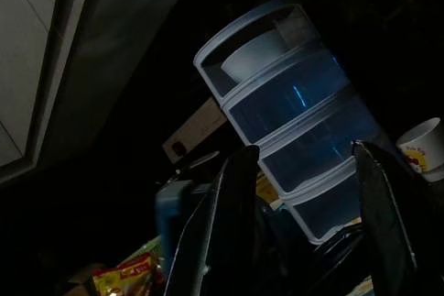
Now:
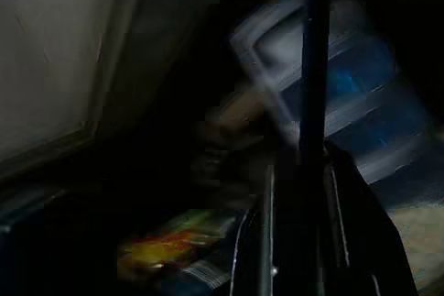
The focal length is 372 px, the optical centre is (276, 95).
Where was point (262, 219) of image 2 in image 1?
on the gripper
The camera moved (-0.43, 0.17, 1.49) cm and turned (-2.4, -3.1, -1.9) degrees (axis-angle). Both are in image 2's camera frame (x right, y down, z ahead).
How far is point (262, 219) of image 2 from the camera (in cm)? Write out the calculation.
In image 1: it moves with the camera, so can't triangulate
Estimated depth ≈ 7.6 cm
